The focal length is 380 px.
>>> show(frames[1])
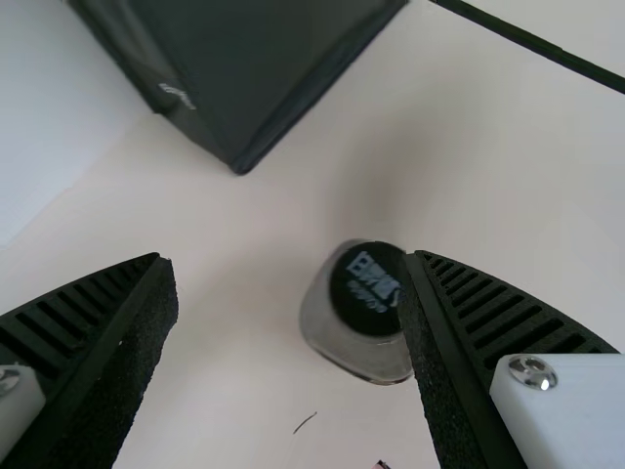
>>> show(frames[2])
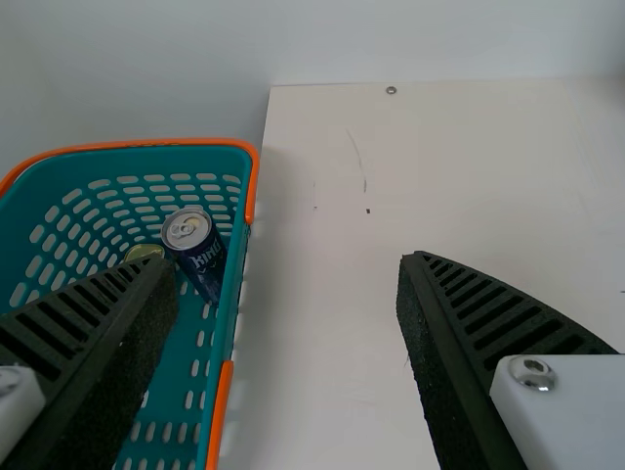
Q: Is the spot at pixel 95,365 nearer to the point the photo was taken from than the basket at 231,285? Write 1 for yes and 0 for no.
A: 1
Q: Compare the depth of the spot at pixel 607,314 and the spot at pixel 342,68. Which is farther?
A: The spot at pixel 342,68.
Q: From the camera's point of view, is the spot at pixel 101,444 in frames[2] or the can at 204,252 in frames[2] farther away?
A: The can at 204,252 in frames[2].
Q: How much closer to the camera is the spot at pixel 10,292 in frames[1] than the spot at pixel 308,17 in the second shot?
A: 0.124 metres.
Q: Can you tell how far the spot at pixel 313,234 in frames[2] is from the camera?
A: Around 0.406 metres.
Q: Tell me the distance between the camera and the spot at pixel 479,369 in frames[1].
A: Around 0.074 metres.
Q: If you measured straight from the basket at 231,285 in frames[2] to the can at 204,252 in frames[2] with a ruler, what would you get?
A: Around 0.110 metres.
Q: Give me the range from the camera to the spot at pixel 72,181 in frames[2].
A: Around 0.454 metres.
